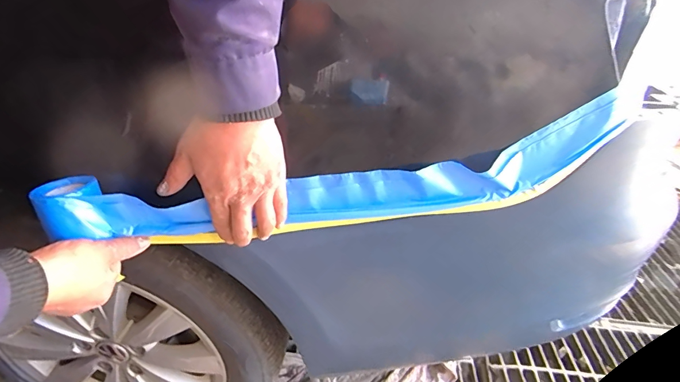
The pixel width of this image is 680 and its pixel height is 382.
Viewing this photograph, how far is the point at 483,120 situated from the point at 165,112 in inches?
29.63

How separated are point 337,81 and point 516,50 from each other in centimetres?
42.5

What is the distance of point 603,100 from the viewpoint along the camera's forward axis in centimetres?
44.8

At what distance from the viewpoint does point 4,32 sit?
54.1 cm

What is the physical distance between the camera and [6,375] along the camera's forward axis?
727 millimetres

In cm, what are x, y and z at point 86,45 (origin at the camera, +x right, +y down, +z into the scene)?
(-39.2, -22.6, 58.1)

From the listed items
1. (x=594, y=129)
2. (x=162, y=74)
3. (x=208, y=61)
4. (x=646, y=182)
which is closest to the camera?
(x=208, y=61)

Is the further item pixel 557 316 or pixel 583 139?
pixel 557 316

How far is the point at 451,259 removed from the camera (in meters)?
0.546

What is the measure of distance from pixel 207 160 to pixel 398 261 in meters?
0.297

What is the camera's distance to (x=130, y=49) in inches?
23.53

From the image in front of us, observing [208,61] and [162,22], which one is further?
[162,22]

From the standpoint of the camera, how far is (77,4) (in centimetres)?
56.1

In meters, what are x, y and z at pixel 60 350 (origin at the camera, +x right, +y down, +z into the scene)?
(-0.521, 0.297, 0.701)

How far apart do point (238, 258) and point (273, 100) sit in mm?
225

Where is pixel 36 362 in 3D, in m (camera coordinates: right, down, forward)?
(-0.594, 0.336, 0.737)

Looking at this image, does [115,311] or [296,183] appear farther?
[115,311]

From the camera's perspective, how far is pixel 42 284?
338 mm

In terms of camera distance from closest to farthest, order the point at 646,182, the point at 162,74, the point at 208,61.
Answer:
the point at 208,61 → the point at 646,182 → the point at 162,74

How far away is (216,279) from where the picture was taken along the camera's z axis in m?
0.588

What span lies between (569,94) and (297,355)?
3.017 feet

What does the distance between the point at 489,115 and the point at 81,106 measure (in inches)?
34.38

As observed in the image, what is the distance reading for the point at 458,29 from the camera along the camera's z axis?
0.846 m
